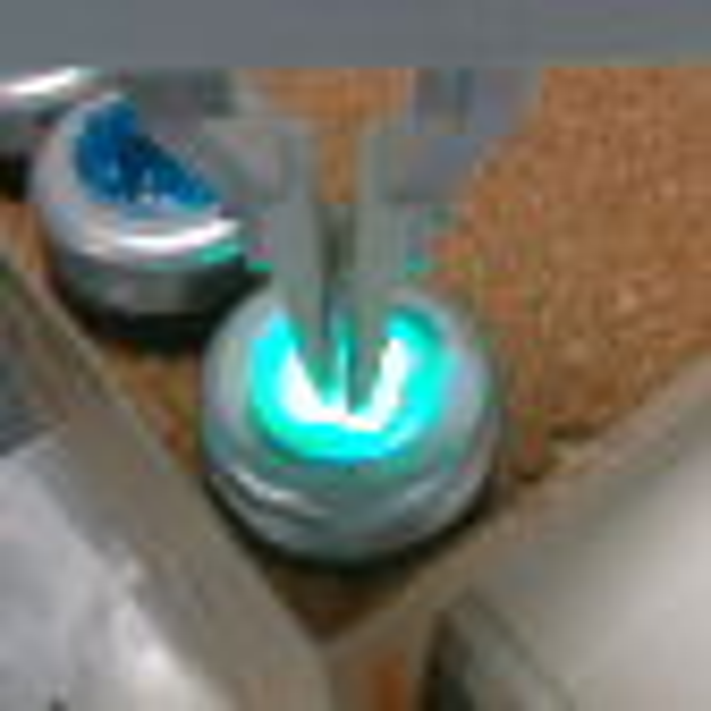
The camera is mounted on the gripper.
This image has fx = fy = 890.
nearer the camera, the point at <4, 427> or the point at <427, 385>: the point at <427, 385>
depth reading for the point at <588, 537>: 0.322 m
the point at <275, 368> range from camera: 0.190 m
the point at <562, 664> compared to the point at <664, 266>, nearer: the point at <664, 266>
